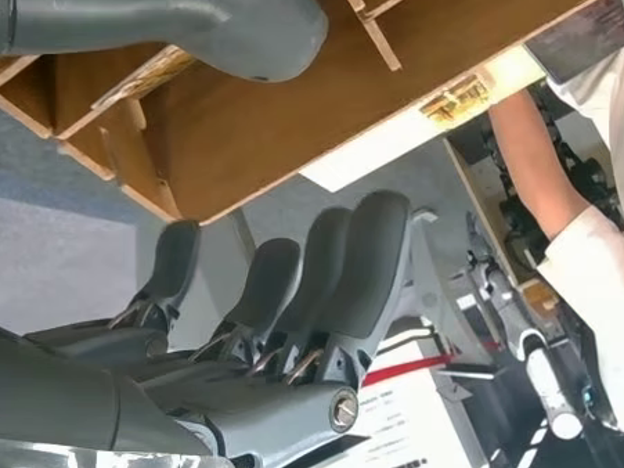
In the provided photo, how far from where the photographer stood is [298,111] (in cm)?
21.7

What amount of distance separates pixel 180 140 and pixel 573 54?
432mm

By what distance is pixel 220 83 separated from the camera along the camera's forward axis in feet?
0.759

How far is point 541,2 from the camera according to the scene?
0.634 feet

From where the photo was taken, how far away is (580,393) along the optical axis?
1.948 metres

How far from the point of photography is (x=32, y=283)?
85.47 inches

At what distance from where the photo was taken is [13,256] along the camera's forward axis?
6.454 ft

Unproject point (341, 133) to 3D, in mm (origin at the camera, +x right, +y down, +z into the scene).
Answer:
(10, -35, 210)

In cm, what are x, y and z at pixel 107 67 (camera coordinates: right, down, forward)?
(-6.4, -5.2, 18.8)

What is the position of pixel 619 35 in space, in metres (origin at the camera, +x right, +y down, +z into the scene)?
(0.273, -0.176, 0.535)

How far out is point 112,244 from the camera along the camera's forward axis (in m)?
2.165

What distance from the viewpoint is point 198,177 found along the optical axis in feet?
0.747

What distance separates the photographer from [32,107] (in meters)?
0.187
